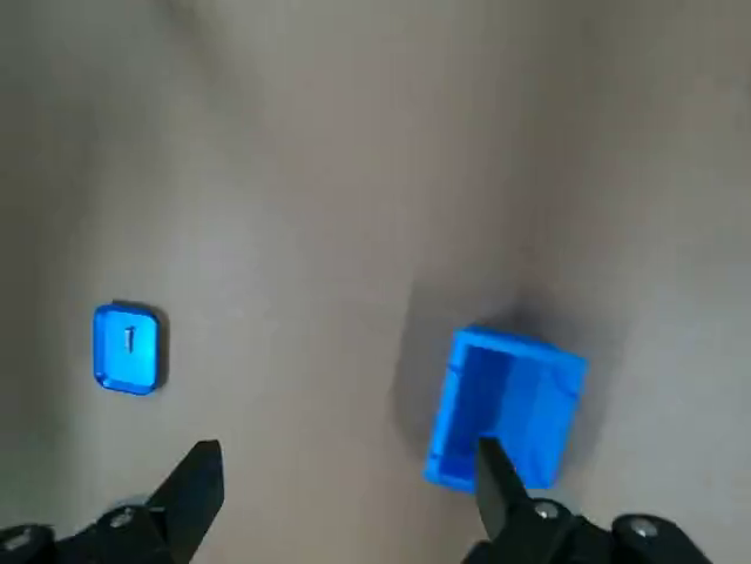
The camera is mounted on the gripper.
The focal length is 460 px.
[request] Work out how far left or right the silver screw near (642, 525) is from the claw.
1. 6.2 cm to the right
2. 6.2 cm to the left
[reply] 1.
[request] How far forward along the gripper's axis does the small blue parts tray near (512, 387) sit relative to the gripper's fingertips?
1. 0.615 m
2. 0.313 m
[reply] 2.
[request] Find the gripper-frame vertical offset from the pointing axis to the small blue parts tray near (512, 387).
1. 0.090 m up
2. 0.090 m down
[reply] 2.
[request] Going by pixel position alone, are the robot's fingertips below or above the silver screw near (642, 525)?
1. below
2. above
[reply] 2.
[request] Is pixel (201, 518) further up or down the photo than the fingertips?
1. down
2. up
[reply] 1.
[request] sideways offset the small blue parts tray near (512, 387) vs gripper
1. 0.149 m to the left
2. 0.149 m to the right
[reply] 2.
